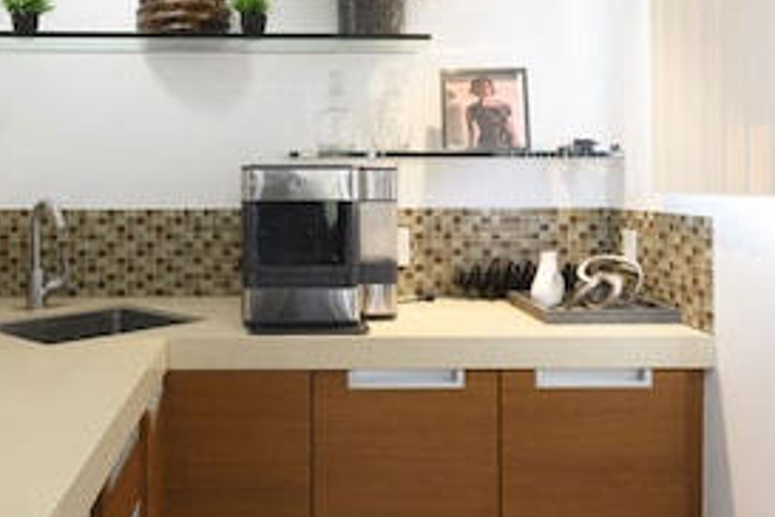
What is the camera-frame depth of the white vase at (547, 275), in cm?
227.5
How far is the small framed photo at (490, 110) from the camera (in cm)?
254.3
